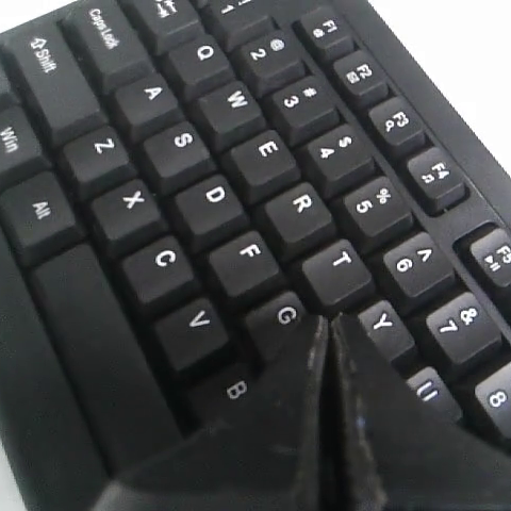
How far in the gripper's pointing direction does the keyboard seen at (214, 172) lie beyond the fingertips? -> 1.6 inches from the fingertips.
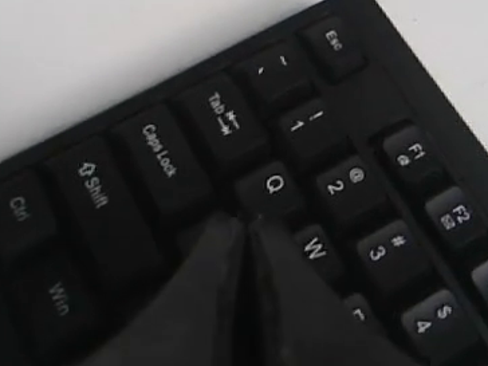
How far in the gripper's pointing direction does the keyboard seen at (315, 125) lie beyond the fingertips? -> 2.5 inches from the fingertips.
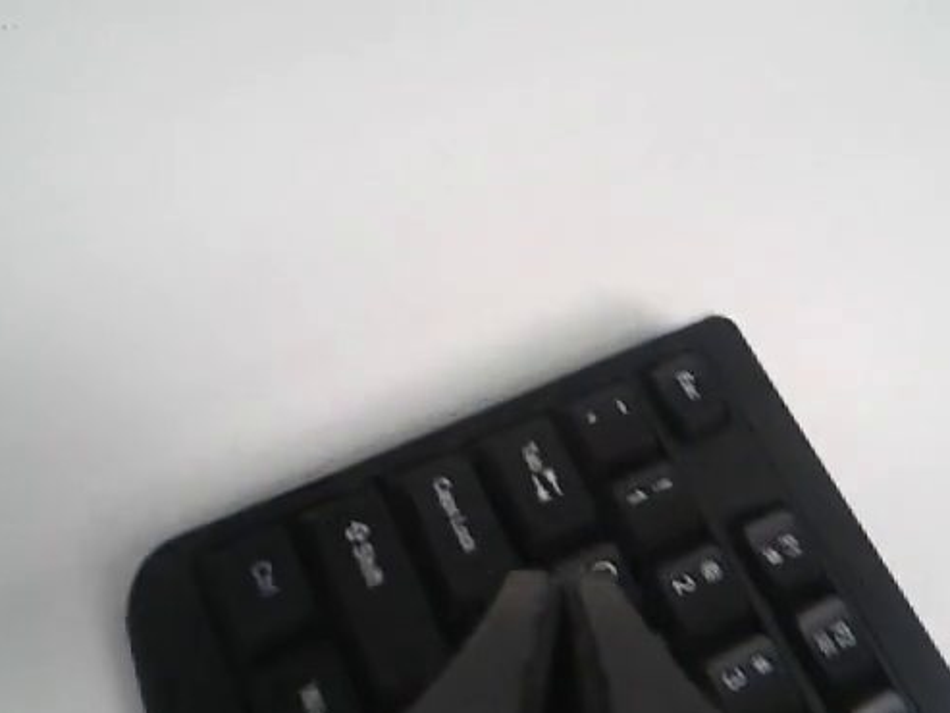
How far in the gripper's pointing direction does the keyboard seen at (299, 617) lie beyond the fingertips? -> 2.1 inches from the fingertips.
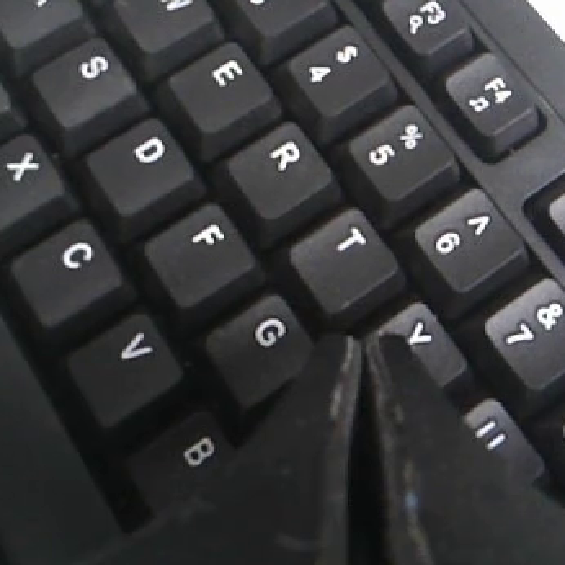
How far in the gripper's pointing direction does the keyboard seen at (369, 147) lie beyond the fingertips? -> 1.3 inches from the fingertips.
